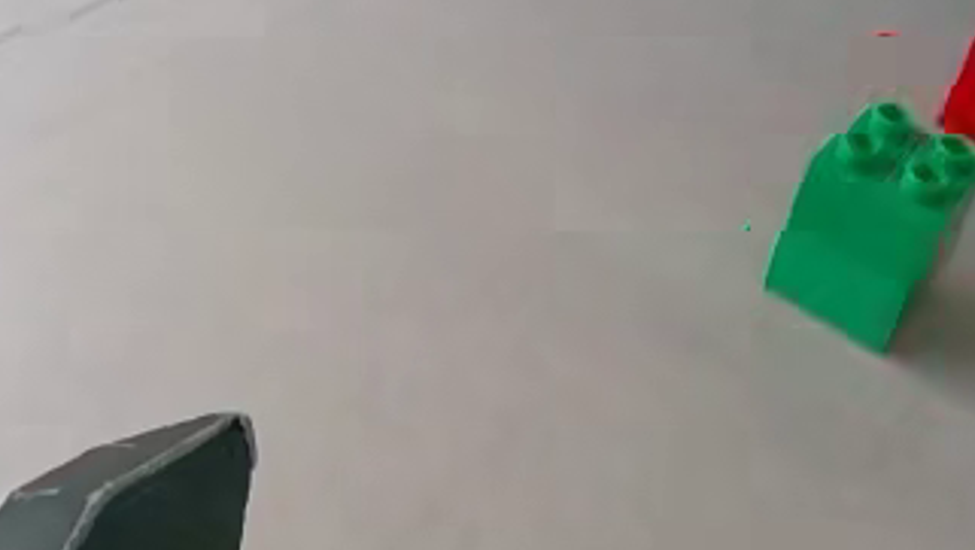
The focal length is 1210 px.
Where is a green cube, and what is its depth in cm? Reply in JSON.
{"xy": [882, 195], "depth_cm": 24.5}
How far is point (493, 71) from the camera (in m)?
0.323
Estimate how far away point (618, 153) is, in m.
0.304
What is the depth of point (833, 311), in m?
0.266
